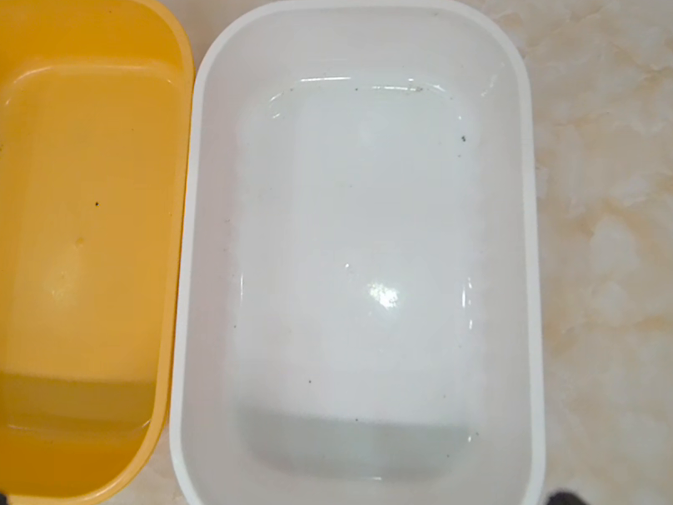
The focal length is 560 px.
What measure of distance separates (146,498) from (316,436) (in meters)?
0.10

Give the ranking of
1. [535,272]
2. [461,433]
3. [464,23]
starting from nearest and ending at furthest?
1. [535,272]
2. [464,23]
3. [461,433]

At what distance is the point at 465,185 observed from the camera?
1.079 ft

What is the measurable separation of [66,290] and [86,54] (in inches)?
5.43

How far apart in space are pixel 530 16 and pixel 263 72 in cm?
16.5

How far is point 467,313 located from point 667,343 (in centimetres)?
10.3

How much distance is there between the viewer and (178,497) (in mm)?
313

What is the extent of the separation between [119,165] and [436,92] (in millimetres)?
197

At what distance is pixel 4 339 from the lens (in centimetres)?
31.9

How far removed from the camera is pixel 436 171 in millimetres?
330

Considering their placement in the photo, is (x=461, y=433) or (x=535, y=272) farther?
(x=461, y=433)

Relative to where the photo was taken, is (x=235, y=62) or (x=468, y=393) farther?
(x=468, y=393)

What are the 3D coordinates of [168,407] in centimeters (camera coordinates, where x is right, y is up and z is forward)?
(-7.8, -6.6, 25.5)

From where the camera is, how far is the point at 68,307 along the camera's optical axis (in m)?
0.32

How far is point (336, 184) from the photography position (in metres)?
0.33

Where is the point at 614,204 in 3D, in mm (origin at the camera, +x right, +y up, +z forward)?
(153, 26, 330)

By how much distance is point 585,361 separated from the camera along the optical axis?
31.9 centimetres

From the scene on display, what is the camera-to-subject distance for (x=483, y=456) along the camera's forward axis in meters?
0.30

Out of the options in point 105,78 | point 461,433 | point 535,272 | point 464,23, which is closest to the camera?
point 535,272

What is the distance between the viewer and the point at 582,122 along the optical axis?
1.101 feet

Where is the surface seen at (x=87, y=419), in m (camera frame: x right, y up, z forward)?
(-0.145, -0.089, 0.314)

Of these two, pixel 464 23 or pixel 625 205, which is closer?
pixel 464 23

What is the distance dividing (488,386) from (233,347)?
0.14 metres
